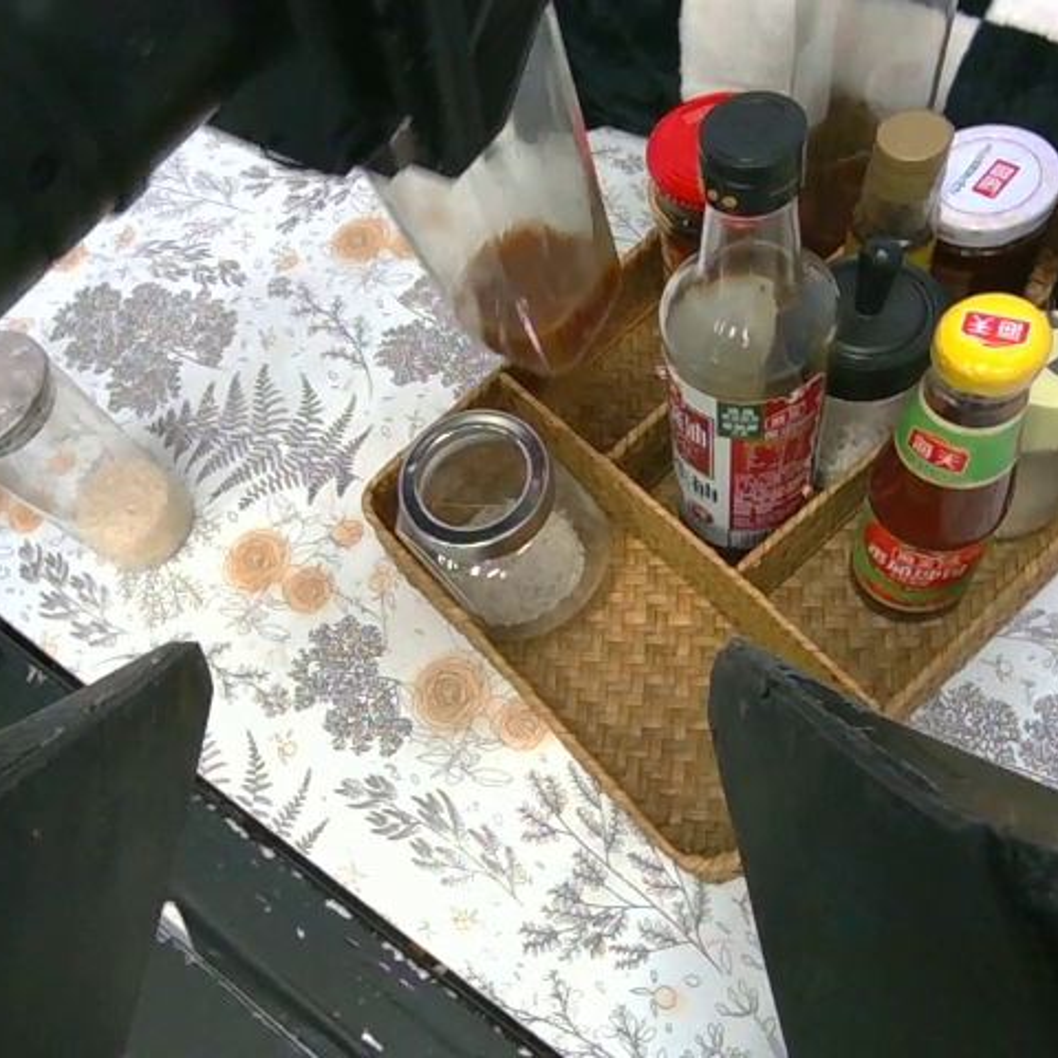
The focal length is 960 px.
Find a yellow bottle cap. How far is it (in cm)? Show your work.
Location: (990, 347)
Opposite edges: (976, 393), (1008, 297)
Size in the image = √((1008 - 976)² + (393 - 297)²) = 101 px
Physical size ≈ 3.2 cm
Distance from the camera = focal length · physical size / size in the image = 960 · 3.2 / 101 = 30.4 cm
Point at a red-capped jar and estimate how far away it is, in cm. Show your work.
Location: (673, 166)
Opposite edges: (661, 248), (693, 99)
Size in the image = √((693 - 661)² + (248 - 99)²) = 152 px
Physical size ≈ 6.7 cm
Distance from the camera = focal length · physical size / size in the image = 960 · 6.7 / 152 = 42.3 cm
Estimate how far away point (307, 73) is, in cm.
16.7
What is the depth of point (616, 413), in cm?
53.6
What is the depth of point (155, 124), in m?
0.156
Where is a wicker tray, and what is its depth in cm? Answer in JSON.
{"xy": [609, 677], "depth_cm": 47.4}
